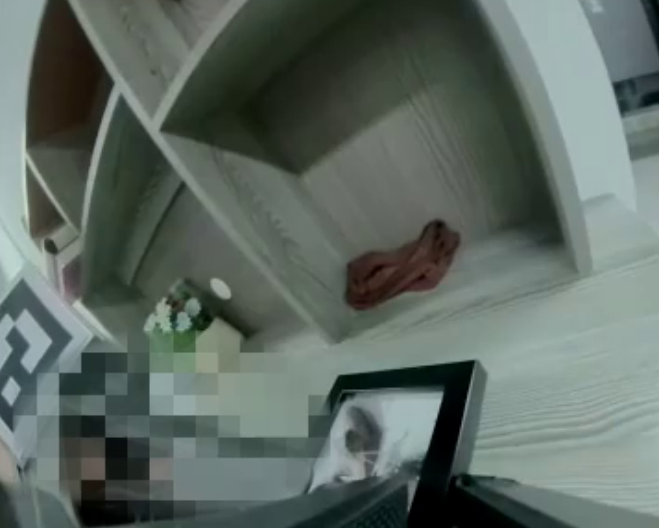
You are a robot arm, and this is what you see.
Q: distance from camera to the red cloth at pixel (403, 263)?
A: 301 millimeters
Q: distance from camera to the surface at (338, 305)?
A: 332 millimeters
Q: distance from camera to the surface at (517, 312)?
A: 162 millimeters
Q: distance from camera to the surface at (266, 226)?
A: 305 millimeters
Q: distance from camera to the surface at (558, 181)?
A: 135 millimeters
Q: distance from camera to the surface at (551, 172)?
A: 146 millimeters
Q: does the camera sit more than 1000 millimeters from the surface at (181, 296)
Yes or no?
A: no
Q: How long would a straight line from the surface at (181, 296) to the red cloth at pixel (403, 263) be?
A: 491 millimeters
